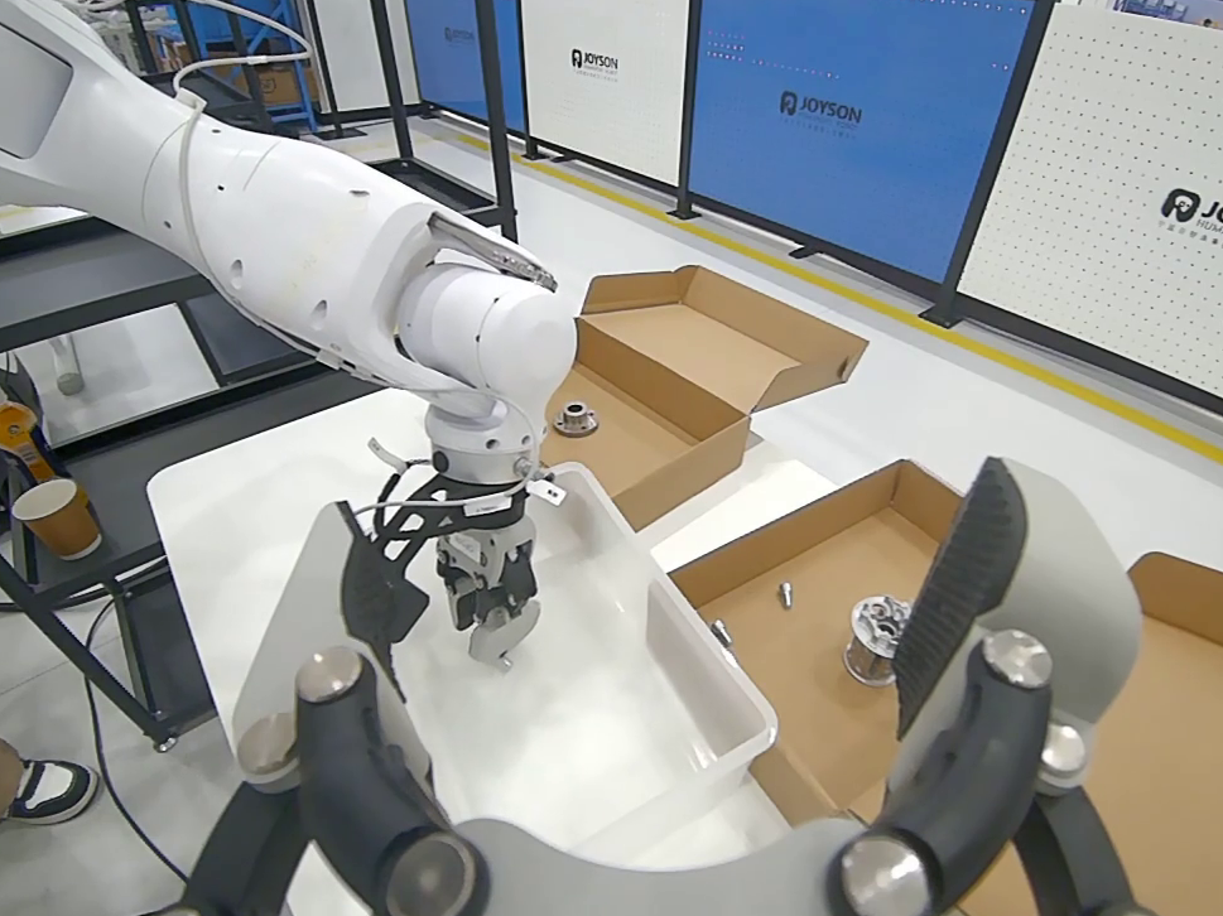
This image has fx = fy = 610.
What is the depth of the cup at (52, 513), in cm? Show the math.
Real span ≈ 10.8 cm
Opposite edges: (36, 484), (78, 557)
Span in the image = √((78 - 36)² + (557 - 484)²) = 84 px
Depth = focal length × real span / span in the image = 610 × 10.8 / 84 = 78.4 cm
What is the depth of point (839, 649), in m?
0.505
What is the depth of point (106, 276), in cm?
64.5
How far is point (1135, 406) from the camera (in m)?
1.776
